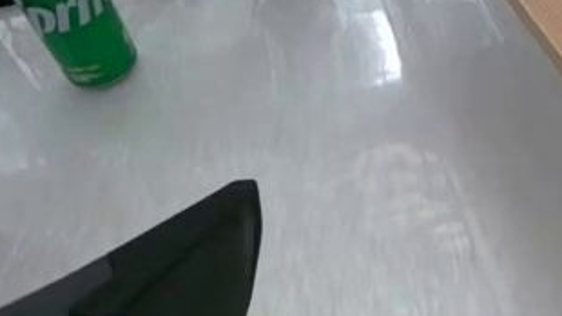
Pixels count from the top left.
What's the distance from my viewpoint to the surface at column 196, row 68? 0.571 m
Can you tell if the surface at column 86, row 284 is more than 0.03 m away from the camera? yep
Camera distance of the surface at column 127, row 229? 0.465 m
What's the distance from my viewpoint to the surface at column 501, row 256? 0.379 m
Please tell me the depth of the surface at column 457, row 108 as seen from the camera. 0.470 m
Find the distance between the surface at column 184, row 124 and the camera. 0.525 m
